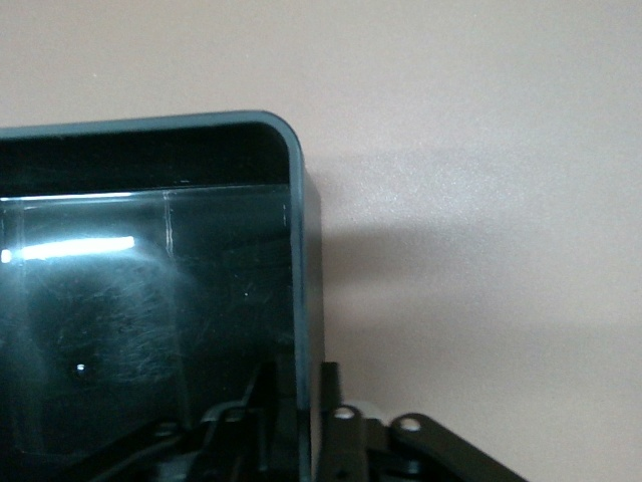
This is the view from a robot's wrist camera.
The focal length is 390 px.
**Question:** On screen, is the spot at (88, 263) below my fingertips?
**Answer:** No

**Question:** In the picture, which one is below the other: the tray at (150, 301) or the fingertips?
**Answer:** The fingertips

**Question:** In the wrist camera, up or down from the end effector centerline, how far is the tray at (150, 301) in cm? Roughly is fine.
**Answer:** Up: 2 cm

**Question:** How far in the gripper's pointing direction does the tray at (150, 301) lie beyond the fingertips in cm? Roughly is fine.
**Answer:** 5 cm

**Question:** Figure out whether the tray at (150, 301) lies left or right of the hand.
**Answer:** Left

